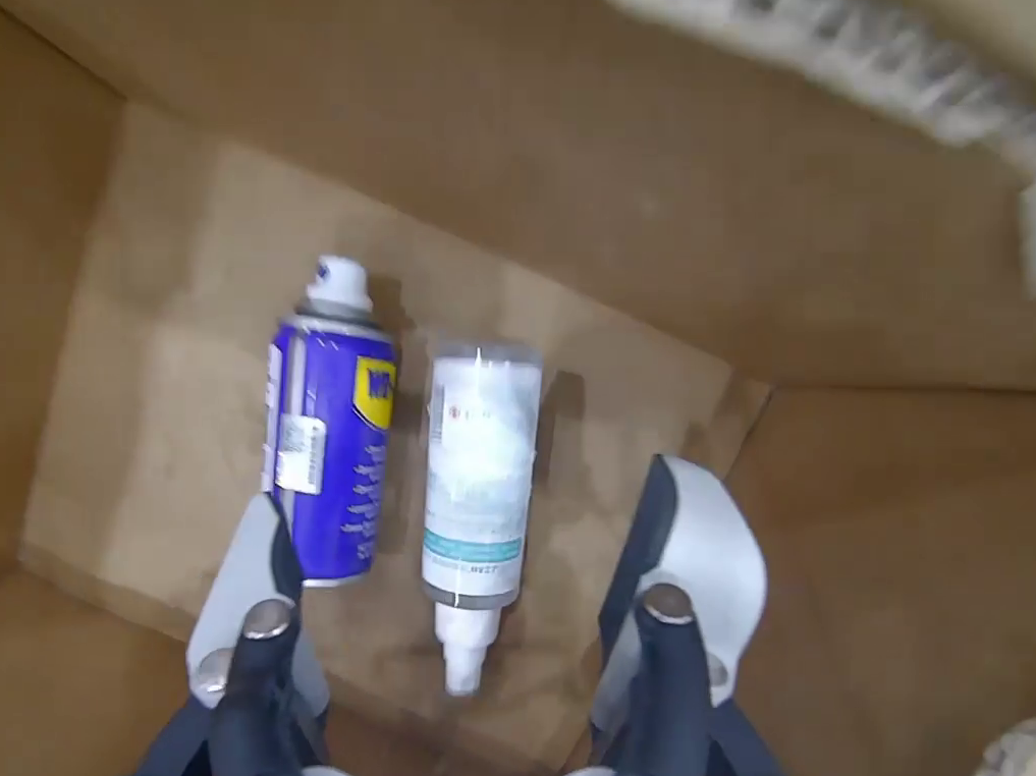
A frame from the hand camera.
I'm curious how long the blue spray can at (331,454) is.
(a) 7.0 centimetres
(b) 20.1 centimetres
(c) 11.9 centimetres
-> (c) 11.9 centimetres
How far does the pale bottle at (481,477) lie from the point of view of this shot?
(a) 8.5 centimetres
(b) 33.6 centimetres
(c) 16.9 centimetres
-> (c) 16.9 centimetres
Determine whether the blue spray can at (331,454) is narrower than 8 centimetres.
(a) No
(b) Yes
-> (b) Yes
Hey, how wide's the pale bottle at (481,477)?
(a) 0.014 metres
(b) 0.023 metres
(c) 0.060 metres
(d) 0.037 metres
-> (d) 0.037 metres
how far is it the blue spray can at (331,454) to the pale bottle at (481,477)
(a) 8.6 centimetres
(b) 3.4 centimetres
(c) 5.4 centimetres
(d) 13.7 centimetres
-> (c) 5.4 centimetres
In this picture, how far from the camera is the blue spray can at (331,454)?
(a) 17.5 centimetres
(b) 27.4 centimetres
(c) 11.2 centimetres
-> (a) 17.5 centimetres
